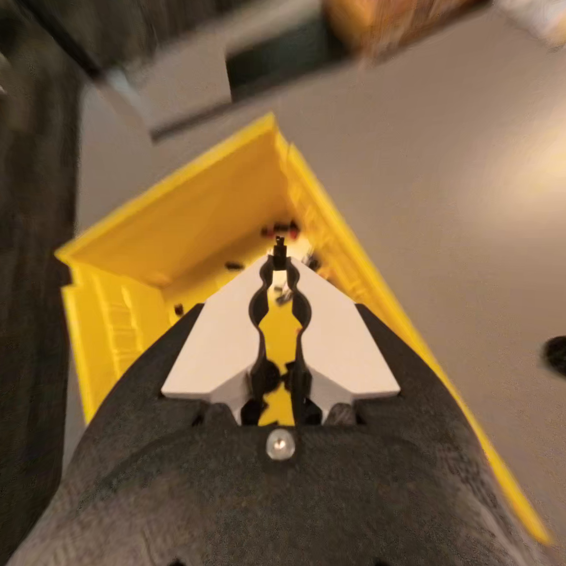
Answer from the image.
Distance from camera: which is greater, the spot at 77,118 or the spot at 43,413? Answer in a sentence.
My answer is the spot at 77,118.
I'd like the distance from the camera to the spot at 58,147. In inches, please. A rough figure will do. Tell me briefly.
About 62 in from the camera.
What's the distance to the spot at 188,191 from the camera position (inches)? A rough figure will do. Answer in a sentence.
I'd estimate 8 in.
